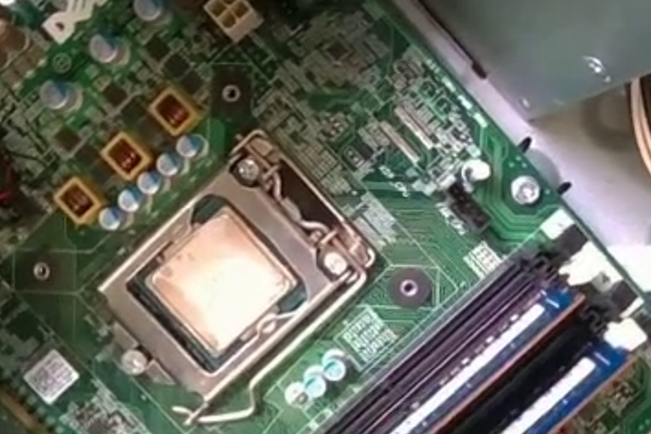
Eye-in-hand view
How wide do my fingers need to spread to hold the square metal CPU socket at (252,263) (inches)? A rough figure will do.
3 in
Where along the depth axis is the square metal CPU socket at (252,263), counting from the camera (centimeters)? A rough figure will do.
Close to 20 cm.
